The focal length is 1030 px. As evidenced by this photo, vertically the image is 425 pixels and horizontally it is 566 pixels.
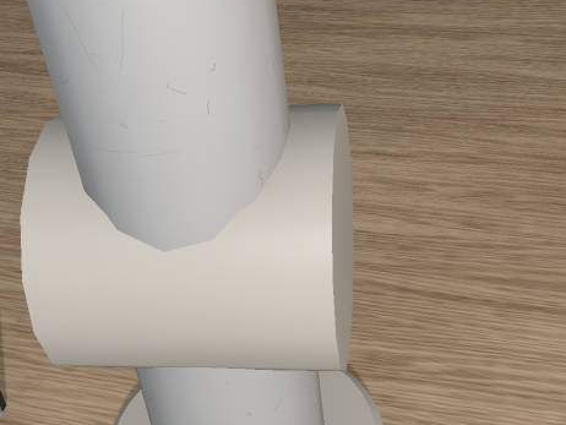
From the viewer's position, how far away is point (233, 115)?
0.987 ft

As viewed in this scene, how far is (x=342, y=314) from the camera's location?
35.5 cm

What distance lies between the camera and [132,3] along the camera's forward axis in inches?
10.54

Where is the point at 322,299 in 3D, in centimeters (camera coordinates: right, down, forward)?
(1.2, 2.7, 32.3)

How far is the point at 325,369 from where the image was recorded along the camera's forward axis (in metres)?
0.353

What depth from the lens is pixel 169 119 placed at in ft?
0.961

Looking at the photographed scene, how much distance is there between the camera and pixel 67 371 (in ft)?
1.750

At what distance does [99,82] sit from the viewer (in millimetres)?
287

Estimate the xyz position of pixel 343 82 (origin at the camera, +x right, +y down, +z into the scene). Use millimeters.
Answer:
(42, -90, 723)

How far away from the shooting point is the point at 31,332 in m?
0.559

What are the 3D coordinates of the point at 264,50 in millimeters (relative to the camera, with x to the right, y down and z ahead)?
(-6, -47, 301)

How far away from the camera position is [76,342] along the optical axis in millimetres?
346
